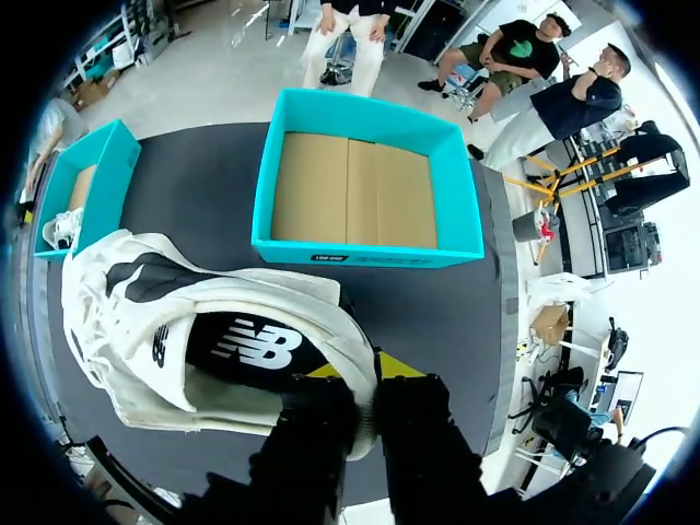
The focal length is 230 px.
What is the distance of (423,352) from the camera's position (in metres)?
0.469

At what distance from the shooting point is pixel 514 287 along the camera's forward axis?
1.939 ft

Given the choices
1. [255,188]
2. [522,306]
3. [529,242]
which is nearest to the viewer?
[255,188]

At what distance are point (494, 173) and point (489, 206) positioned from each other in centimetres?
14.9

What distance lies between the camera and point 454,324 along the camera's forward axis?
50.1cm

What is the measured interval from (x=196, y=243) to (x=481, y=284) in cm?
65.7

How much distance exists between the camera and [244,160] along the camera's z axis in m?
0.392

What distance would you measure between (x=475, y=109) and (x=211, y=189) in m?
2.020

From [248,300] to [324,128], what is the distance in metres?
0.466

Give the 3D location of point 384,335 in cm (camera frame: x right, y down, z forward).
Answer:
(3.4, 13.2, 44.5)

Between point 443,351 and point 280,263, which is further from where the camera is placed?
point 443,351

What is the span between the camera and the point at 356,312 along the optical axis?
43.2cm

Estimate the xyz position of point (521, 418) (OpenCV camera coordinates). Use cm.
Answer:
(159.7, 154.9, 160.5)

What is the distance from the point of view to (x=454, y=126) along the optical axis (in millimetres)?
401

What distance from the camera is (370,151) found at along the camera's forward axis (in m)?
0.476

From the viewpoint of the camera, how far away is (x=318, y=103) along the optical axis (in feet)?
1.124

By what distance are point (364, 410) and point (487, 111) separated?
7.014 feet

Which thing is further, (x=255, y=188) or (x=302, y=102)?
(x=255, y=188)

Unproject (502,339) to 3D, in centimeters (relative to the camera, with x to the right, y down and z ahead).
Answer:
(38.6, 20.1, 55.4)

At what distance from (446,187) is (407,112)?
0.187 m

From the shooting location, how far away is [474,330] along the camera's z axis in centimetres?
51.9

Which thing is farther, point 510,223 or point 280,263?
point 510,223

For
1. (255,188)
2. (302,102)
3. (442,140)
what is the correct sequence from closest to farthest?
1. (302,102)
2. (255,188)
3. (442,140)
